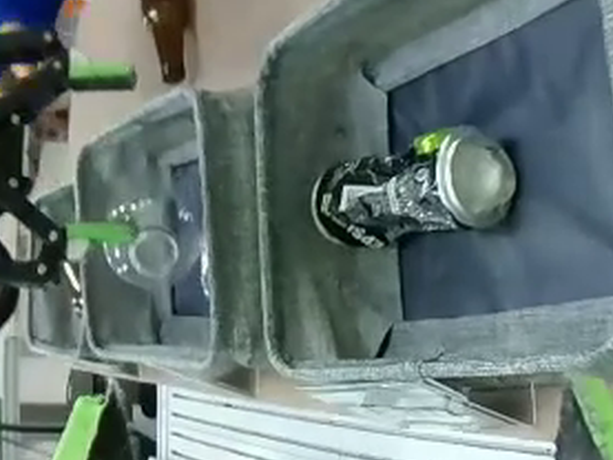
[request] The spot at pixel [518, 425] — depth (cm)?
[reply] around 42.0 cm
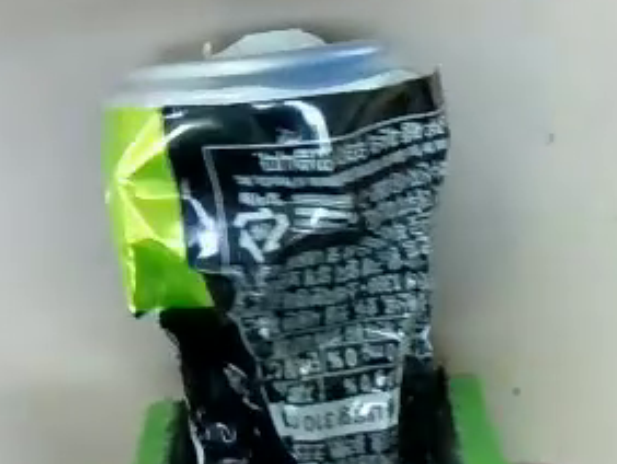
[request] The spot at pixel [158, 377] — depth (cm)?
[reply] around 17.2 cm
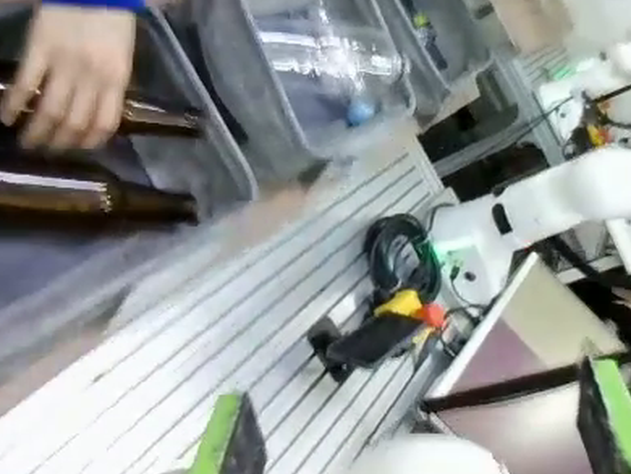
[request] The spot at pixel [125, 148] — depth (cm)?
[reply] around 50.4 cm
